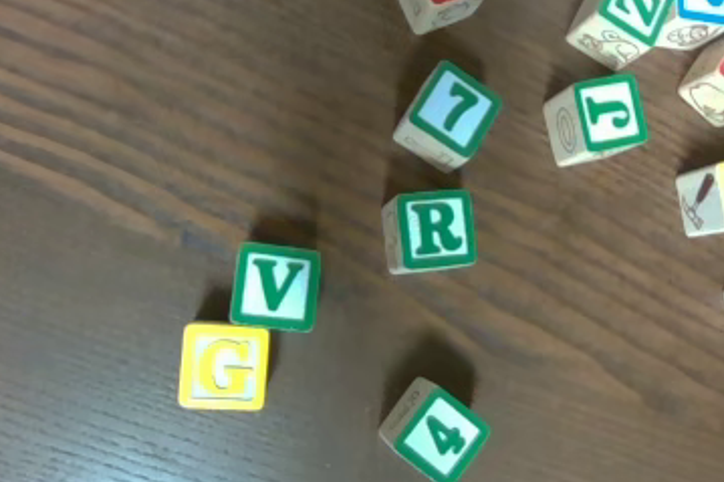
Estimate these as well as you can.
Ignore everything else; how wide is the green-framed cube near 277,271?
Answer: around 0.031 m
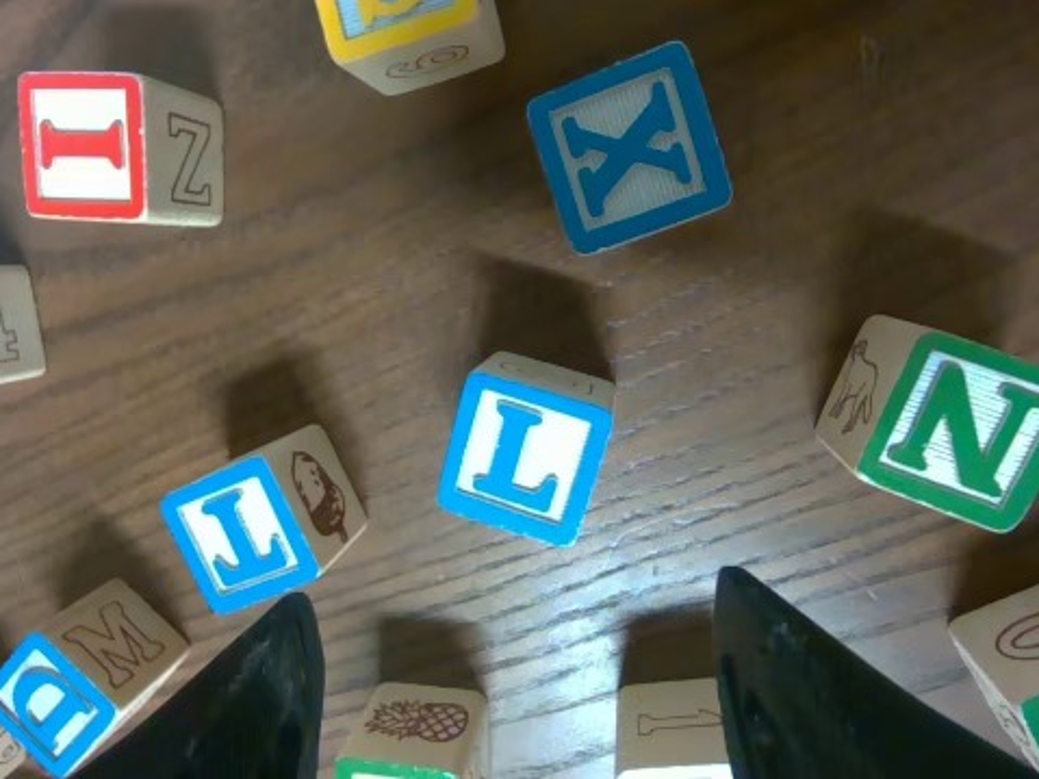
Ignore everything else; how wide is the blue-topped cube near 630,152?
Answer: around 0.030 m
